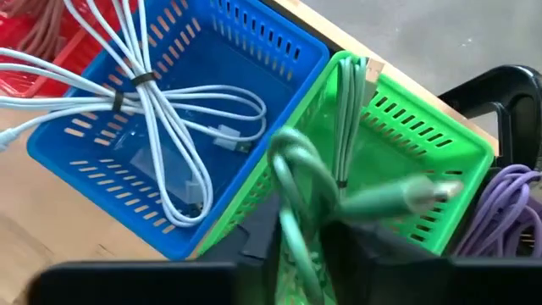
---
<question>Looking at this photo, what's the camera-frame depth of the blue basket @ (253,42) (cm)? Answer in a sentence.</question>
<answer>The camera is 20.0 centimetres from the blue basket @ (253,42).</answer>
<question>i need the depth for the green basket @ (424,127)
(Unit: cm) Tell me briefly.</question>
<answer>Somewhere near 17.9 centimetres.</answer>
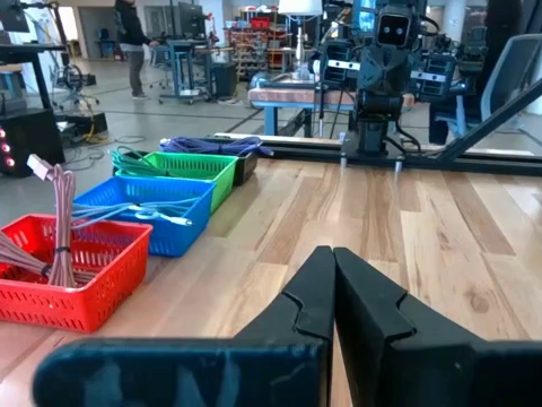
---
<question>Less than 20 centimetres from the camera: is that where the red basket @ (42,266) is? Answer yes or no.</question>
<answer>no</answer>
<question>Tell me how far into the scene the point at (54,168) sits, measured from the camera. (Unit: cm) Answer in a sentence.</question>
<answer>I'd estimate 37.7 centimetres.</answer>
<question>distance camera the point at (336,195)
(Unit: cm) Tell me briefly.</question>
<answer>About 60.3 centimetres.</answer>
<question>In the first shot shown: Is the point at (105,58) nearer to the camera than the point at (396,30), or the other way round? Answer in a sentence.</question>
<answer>That's the point at (105,58).</answer>
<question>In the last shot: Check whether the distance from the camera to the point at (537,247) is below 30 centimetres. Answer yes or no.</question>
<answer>no</answer>
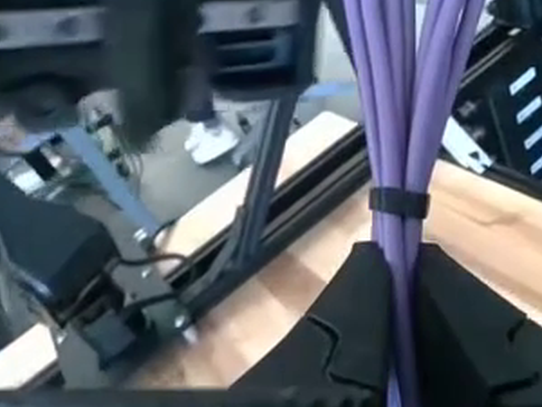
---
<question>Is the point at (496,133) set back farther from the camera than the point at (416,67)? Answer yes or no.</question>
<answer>yes</answer>
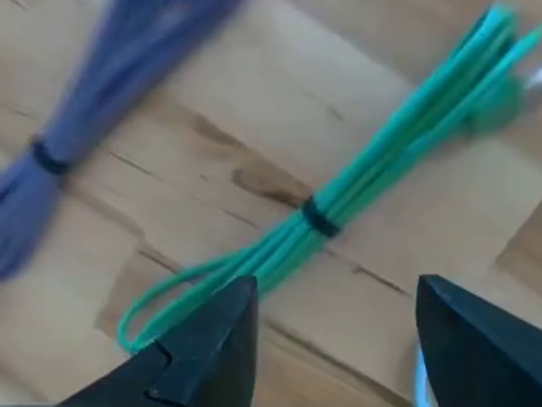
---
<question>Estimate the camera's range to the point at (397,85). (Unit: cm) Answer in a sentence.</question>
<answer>The camera is 15.5 centimetres from the point at (397,85).</answer>
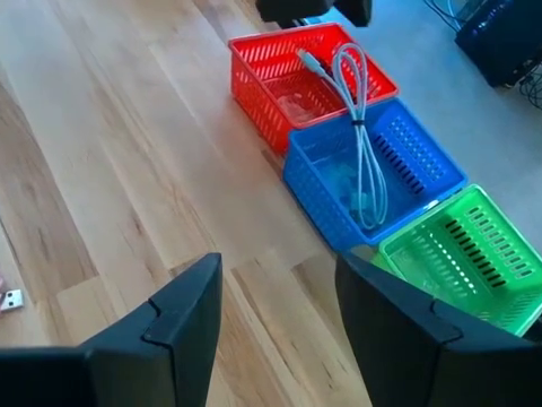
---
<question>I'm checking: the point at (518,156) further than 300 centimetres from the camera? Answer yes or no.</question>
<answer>no</answer>
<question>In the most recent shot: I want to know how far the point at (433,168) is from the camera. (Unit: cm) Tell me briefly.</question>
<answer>Somewhere near 37.4 centimetres.</answer>
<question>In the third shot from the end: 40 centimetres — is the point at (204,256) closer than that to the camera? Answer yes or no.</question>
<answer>no</answer>
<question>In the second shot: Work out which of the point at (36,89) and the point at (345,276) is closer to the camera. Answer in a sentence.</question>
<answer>Pretty sure it's the point at (345,276).</answer>
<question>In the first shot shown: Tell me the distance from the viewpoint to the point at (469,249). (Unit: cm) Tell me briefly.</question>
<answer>Roughly 15.9 centimetres.</answer>
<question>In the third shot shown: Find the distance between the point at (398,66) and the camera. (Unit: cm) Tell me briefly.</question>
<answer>9.4 centimetres.</answer>
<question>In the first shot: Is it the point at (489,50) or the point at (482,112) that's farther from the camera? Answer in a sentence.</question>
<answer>I think the point at (489,50).</answer>
